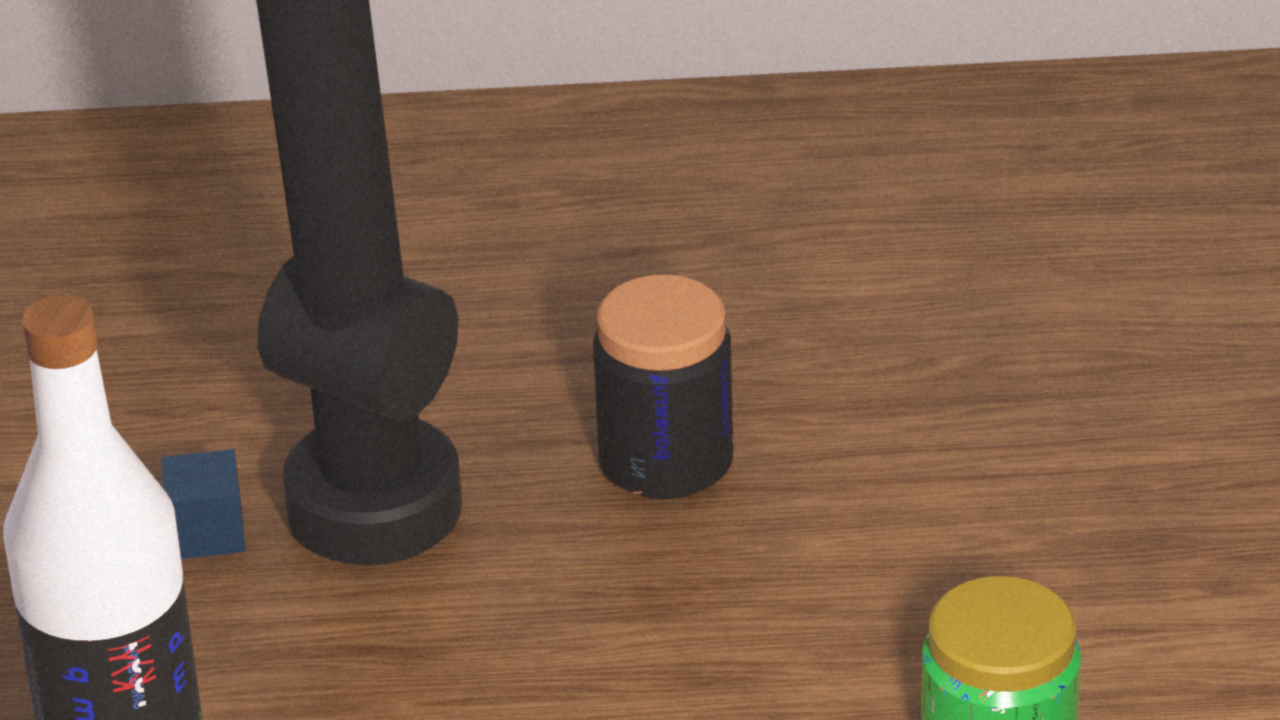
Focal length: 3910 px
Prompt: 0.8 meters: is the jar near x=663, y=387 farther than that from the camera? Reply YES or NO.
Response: YES

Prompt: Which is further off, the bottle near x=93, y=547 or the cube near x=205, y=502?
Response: cube

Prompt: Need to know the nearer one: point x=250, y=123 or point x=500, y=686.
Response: point x=500, y=686

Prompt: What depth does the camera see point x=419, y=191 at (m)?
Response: 2.26

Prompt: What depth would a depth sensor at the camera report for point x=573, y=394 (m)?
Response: 2.10

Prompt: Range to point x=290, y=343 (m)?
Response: 1.94

